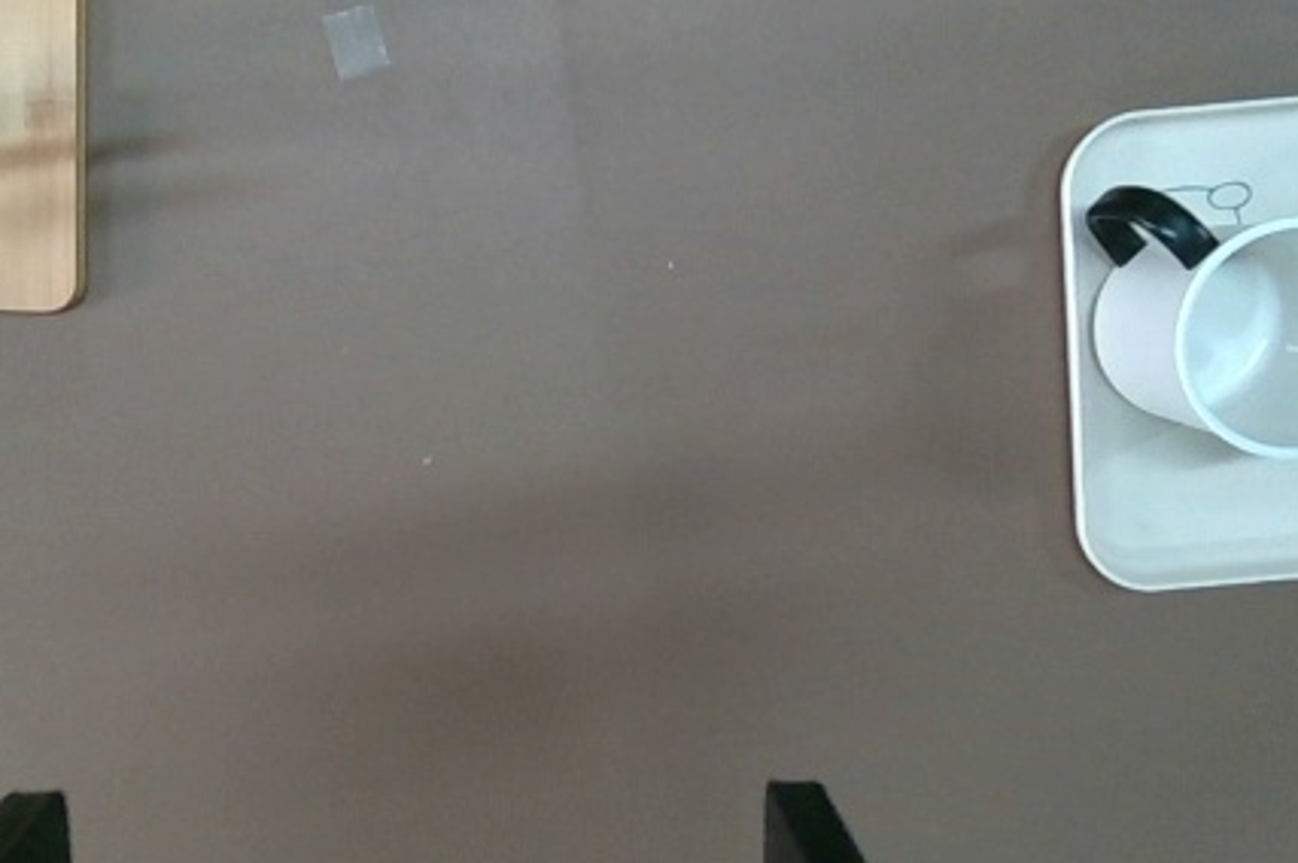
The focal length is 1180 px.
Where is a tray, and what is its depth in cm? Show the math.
Pixel: (1180, 508)
Edges: (1259, 103), (1278, 579)
Size in pixels = √((1278 − 1259)² + (579 − 103)²) = 476 px
Physical size ≈ 22.1 cm
Depth = focal length × physical size ÷ size in pixels = 1180 × 22.1 ÷ 476 = 54.8 cm
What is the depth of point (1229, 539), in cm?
54.7
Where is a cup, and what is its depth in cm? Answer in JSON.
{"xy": [1269, 338], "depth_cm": 53.8}
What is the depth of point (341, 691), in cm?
56.8
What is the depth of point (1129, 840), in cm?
56.4
